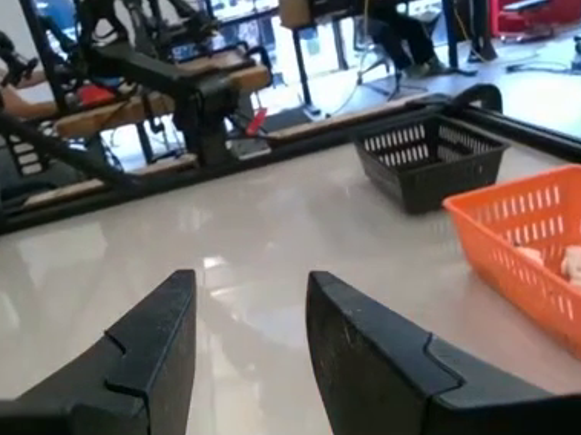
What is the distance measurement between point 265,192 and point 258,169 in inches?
4.41

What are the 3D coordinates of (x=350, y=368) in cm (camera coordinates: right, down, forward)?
(0.9, 2.5, 8.5)

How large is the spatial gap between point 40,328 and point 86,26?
544 mm

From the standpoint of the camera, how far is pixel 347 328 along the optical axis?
85 mm

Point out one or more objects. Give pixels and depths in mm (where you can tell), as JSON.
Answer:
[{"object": "table", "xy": [249, 302], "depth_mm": 444}, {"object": "black basket", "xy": [425, 158]}]

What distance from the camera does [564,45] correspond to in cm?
414.6

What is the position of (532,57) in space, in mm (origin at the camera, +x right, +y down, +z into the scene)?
(1868, -1255, 4209)

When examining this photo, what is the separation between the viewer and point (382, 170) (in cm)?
55.2

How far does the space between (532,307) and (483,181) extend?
0.206 metres

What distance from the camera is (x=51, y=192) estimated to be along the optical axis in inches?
33.62

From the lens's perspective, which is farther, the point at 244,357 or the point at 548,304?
the point at 244,357

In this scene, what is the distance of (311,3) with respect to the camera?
347.9 centimetres

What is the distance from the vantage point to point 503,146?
0.514 metres

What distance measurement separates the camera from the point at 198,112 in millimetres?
719

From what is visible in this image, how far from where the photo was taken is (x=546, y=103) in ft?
11.208

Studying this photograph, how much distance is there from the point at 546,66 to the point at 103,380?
4.660 m

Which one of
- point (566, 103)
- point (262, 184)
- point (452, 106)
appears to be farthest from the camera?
point (566, 103)

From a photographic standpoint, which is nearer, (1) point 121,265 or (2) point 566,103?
(1) point 121,265
